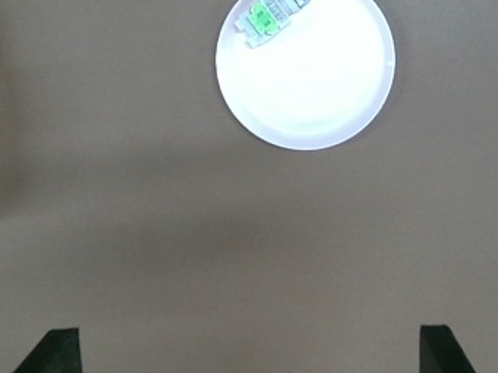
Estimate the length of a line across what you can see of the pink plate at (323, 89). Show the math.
Real span ~ 18.5 cm
Opposite edges: (216, 60), (396, 60)
Span in the image = 396 - 216 = 180 px
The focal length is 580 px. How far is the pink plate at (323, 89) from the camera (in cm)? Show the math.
Depth = focal length * real span / span in the image = 580 * 18.5 / 180 = 59.6 cm
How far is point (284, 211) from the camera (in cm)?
63.0
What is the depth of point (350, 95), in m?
0.604
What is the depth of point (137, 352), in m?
0.659
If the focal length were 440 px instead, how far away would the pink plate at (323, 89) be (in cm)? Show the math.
Depth = focal length * real span / span in the image = 440 * 18.5 / 180 = 45.2 cm
